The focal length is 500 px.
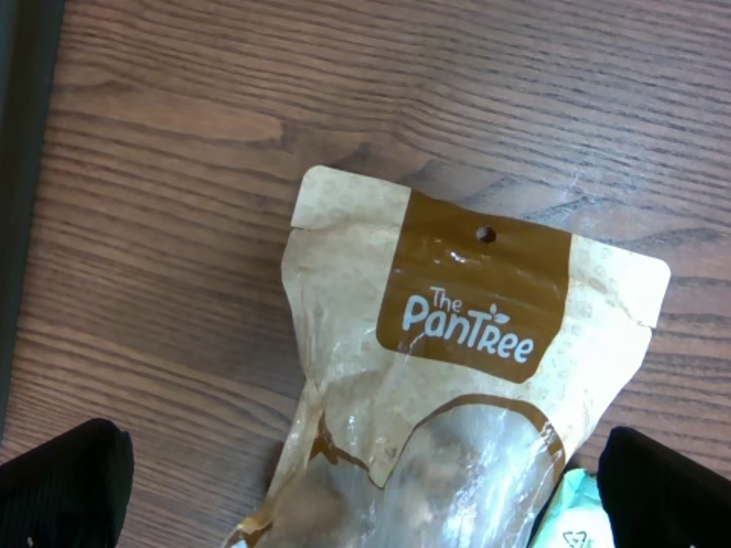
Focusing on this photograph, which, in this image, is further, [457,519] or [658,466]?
[457,519]

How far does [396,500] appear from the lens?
7.11 inches

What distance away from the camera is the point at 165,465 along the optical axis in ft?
0.801

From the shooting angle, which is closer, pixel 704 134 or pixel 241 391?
pixel 704 134

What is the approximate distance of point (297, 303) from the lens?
0.194 m

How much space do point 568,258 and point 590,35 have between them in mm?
89

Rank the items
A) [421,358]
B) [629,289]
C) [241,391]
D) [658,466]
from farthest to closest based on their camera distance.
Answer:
[241,391] > [629,289] > [421,358] > [658,466]

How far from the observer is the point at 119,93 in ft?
0.734

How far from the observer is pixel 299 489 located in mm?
206

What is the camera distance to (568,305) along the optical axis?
0.191 meters

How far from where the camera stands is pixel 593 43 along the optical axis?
0.648ft

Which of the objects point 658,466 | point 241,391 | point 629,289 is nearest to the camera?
point 658,466

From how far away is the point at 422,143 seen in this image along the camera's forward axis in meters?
0.210

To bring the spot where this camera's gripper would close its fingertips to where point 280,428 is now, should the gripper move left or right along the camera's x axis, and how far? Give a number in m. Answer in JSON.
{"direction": "left", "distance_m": 0.038}

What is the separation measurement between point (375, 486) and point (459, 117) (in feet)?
0.491

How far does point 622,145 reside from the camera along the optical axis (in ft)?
0.657

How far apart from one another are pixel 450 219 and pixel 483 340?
0.159 feet

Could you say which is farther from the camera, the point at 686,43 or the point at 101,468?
the point at 686,43

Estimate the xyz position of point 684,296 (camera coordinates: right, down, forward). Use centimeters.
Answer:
(13.2, 0.9, 20.4)

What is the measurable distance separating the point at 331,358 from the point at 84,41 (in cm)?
18.4

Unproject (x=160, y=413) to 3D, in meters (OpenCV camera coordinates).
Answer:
(-0.101, 0.069, 0.241)

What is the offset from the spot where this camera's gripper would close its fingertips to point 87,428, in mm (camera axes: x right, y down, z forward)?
(-47, -7, -9)

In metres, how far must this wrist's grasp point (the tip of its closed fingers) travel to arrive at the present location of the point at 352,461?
0.096

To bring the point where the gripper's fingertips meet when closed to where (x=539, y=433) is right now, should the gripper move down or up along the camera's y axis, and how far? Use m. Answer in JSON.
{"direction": "down", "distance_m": 0.031}

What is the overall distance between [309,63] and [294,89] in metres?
0.013

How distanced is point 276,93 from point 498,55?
0.095m

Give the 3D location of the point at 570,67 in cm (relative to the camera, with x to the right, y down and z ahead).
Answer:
(8.3, -8.3, 19.9)
